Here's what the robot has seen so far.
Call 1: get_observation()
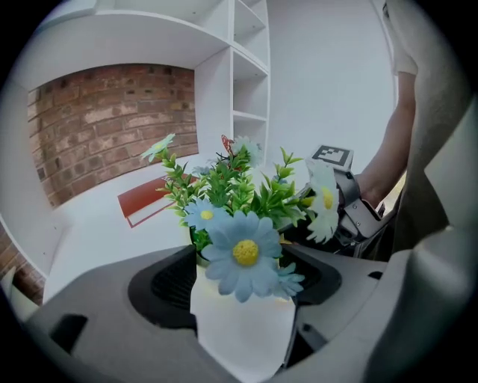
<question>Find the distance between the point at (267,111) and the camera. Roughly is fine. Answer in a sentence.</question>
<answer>That's 0.50 m.</answer>
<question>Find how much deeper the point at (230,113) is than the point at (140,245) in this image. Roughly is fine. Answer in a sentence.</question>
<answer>The point at (230,113) is 0.17 m farther back.</answer>
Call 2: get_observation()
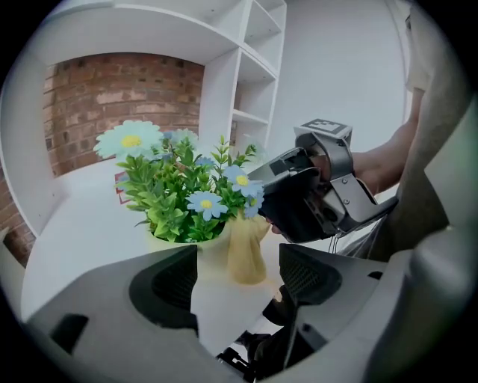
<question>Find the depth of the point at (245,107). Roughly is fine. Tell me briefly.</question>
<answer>Close to 0.59 m.</answer>
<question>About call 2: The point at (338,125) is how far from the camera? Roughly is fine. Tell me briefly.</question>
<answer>Roughly 0.11 m from the viewpoint.</answer>
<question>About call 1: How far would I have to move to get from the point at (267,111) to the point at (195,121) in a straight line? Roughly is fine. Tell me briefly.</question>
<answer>Straight line: 0.39 m.</answer>
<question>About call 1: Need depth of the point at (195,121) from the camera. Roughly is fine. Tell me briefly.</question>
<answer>0.54 m, roughly.</answer>
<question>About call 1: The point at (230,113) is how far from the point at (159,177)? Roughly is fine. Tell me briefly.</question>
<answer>About 0.38 m apart.</answer>
